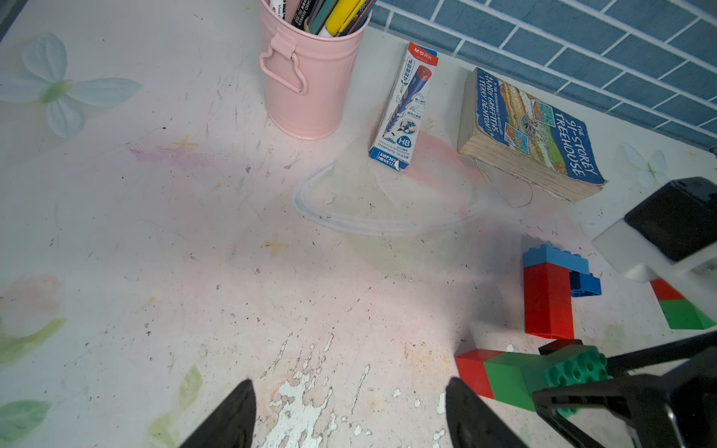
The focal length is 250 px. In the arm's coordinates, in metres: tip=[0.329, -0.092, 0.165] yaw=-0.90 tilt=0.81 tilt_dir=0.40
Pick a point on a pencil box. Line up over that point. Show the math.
Pencil box: pixel (403, 112)
Where the gripper would land: (306, 346)
Gap right in the picture: about 0.112 m
Gap up in the picture: about 0.266 m
Picture right, in the arm's axes = (cos(yaw), sin(yaw)) = (cos(-0.90), sin(-0.90)) = (0.622, -0.783)
Picture up, in the arm's axes = (-sin(yaw), cos(yaw)) = (0.783, 0.622)
Move = gap right * picture right + gap up * picture up = 0.112 * (0.622, -0.783) + 0.266 * (0.783, 0.622) = (0.278, 0.078) m
Target = tip + move = (0.329, -0.092) + (0.278, 0.078) = (0.607, -0.014) m
Length of the move = sqrt(0.278^2 + 0.078^2) = 0.289 m
Lined up already (within 0.02 m)? 0.289 >= 0.02, so no
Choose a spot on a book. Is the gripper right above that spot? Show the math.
Book: pixel (531, 131)
Where the gripper would land: (306, 346)
Gap right in the picture: about 0.299 m
Gap up in the picture: about 0.259 m
Picture right, in the arm's axes = (cos(yaw), sin(yaw)) = (cos(-0.90), sin(-0.90)) = (0.622, -0.783)
Picture up, in the arm's axes = (-sin(yaw), cos(yaw)) = (0.783, 0.622)
Move = gap right * picture right + gap up * picture up = 0.299 * (0.622, -0.783) + 0.259 * (0.783, 0.622) = (0.389, -0.073) m
Target = tip + move = (0.329, -0.092) + (0.389, -0.073) = (0.718, -0.165) m
Length of the move = sqrt(0.389^2 + (-0.073)^2) = 0.396 m
Lined up (within 0.02 m)? 0.396 >= 0.02, so no
